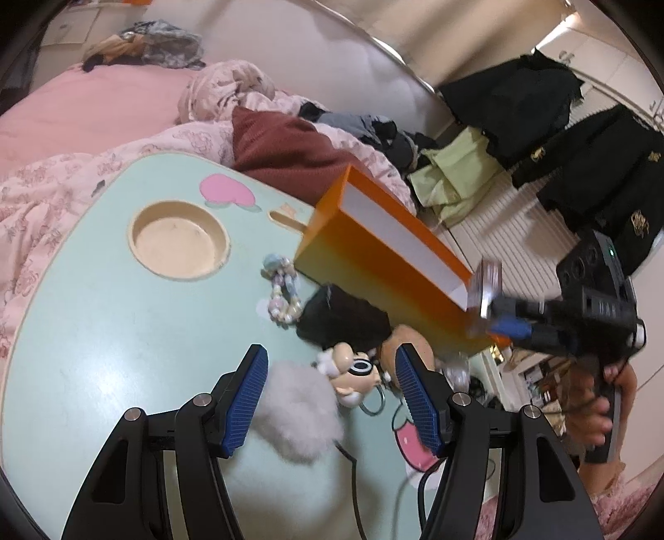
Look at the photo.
1. So how far away from us is the white pompom seen at column 299, row 411 in this picture? Answer in a sentence.
The white pompom seen at column 299, row 411 sits 0.112 meters from the camera.
2. So how far away from us is the container seen at column 373, row 266 in this picture? Answer in a sentence.
The container seen at column 373, row 266 sits 0.192 meters from the camera.
3. So how far away from us is the small figure keychain seen at column 352, row 371 in this picture? Answer in a sentence.
The small figure keychain seen at column 352, row 371 sits 0.140 meters from the camera.
4. So how far away from us is the black pouch seen at column 344, row 320 in this picture? Answer in a sentence.
The black pouch seen at column 344, row 320 sits 0.159 meters from the camera.
5. So how far away from us is point column 484, row 413 in this picture? Answer in a sentence.
Point column 484, row 413 sits 0.061 meters from the camera.
6. So how far away from us is the maroon cloth seen at column 282, row 145 in this picture? Answer in a sentence.
The maroon cloth seen at column 282, row 145 sits 0.261 meters from the camera.
7. Is the distance from the camera to point column 307, row 159 greater than the distance to point column 252, row 321? (Y/N)
Y
8. How far does the camera sit from point column 391, row 438? Answer in a sentence.
The distance between the lens and point column 391, row 438 is 0.162 meters.
